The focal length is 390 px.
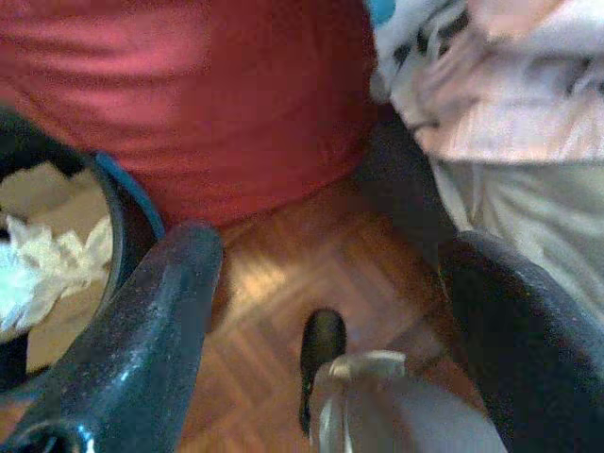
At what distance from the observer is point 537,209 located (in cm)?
31.1

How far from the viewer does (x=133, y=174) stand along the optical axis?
0.410 metres

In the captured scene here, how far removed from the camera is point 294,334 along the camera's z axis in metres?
0.623

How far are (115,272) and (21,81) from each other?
0.174 m

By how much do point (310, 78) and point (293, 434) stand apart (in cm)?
51.9

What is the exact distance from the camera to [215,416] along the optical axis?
0.598 metres

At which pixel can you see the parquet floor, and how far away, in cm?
[274,311], 63.2 cm

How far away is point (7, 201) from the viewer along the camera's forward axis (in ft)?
1.539

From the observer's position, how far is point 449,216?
42.6 centimetres

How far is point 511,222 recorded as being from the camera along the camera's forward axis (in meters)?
0.342

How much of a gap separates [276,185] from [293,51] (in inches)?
9.35

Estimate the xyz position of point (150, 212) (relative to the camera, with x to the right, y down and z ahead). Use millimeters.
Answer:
(-173, -13, 430)

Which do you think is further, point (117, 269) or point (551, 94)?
point (117, 269)

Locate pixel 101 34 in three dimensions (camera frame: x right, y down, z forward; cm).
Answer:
(-13.4, -12.7, 25.2)

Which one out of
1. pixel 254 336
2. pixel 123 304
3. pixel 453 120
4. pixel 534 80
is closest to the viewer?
pixel 123 304

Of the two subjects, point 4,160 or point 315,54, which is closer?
point 315,54

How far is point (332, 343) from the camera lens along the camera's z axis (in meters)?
0.584

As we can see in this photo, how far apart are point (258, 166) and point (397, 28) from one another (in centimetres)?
27.0
